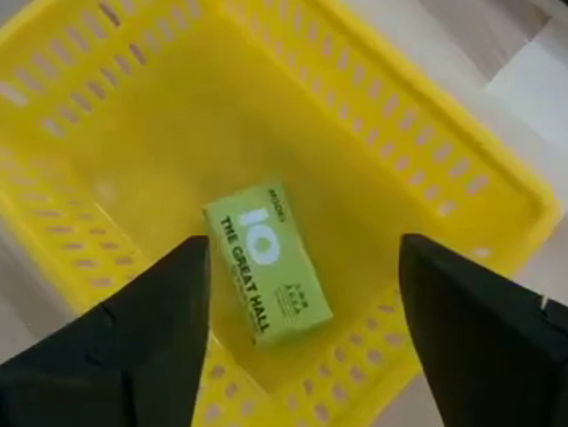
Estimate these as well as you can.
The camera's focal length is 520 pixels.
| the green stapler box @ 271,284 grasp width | 2.6 cm |
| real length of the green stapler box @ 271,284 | 5.1 cm |
